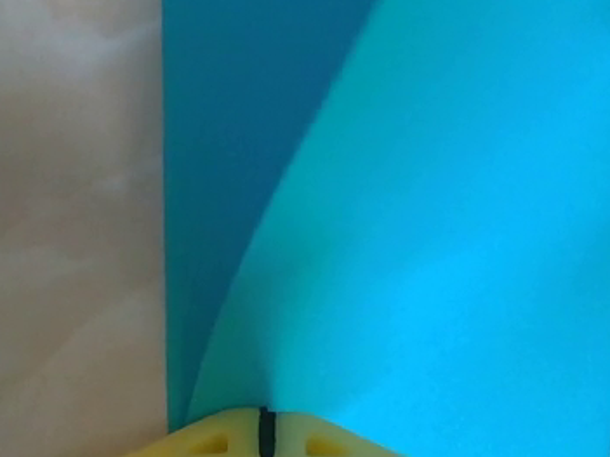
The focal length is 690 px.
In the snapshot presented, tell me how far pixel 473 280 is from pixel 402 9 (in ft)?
0.147

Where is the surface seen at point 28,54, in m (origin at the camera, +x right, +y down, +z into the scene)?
(-0.027, -0.017, 0.064)

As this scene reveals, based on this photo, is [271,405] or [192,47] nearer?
[192,47]

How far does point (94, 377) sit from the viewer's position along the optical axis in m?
0.079

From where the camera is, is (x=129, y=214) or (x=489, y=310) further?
(x=489, y=310)

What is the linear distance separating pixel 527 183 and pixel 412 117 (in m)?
0.028

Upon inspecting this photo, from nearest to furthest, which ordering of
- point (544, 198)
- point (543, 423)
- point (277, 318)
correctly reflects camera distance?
point (277, 318) → point (544, 198) → point (543, 423)

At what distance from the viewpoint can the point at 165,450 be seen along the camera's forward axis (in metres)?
0.078

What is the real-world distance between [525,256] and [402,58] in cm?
4.5

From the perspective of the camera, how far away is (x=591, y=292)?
12.9cm

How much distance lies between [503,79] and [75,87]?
60 mm

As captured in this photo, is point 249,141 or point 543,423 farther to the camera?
point 543,423

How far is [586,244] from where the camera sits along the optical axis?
0.123 meters

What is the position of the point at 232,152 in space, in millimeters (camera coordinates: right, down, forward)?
(-8, -9, 78)

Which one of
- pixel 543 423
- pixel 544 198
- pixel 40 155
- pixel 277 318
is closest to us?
pixel 40 155

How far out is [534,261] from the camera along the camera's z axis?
0.380 ft

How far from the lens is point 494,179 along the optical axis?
10.4 centimetres

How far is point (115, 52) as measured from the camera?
68 mm

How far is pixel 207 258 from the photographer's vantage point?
0.081 meters

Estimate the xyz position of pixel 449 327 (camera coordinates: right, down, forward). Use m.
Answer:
(0.022, 0.015, 0.109)

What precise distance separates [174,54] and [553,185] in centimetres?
6.9

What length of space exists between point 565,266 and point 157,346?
75 mm

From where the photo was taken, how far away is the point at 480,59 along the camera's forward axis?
0.094m
